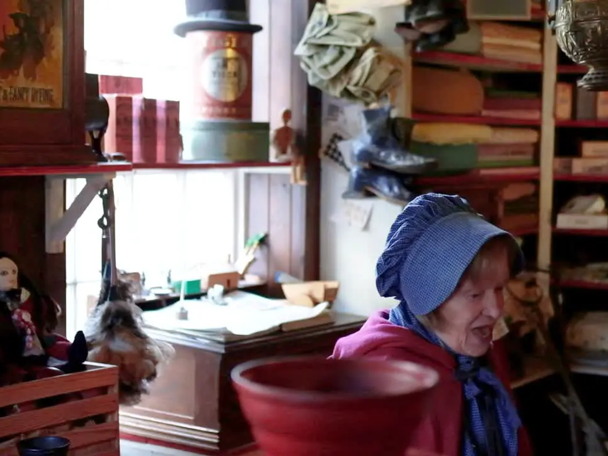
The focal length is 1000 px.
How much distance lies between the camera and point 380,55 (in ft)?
10.6

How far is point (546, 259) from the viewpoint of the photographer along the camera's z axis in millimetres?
4230

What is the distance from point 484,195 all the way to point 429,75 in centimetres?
50

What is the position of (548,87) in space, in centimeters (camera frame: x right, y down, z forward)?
(103, -59, 418)

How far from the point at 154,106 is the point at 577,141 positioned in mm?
2249

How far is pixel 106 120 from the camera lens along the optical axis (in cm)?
237

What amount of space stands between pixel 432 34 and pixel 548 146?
1.13 m

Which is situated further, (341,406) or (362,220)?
(362,220)

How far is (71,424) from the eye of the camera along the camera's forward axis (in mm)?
2077

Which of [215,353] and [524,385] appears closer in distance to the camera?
[215,353]

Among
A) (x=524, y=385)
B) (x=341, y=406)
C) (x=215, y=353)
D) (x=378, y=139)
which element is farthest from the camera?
(x=524, y=385)

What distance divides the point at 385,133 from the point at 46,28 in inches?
54.2

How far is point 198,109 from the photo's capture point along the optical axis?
124 inches

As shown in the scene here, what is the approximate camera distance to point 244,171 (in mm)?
3515

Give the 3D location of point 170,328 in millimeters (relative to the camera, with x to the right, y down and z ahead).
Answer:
(-387, 290, 2891)

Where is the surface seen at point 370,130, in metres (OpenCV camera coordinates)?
(0.22, -0.33, 3.31)

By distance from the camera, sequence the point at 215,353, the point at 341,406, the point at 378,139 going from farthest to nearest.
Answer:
the point at 378,139 → the point at 215,353 → the point at 341,406

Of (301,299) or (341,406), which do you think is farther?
(301,299)

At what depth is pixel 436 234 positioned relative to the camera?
185 cm

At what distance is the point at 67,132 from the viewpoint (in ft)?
7.36

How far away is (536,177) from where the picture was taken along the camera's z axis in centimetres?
425

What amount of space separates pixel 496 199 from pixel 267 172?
0.92 metres

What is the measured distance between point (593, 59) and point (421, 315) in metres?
0.59
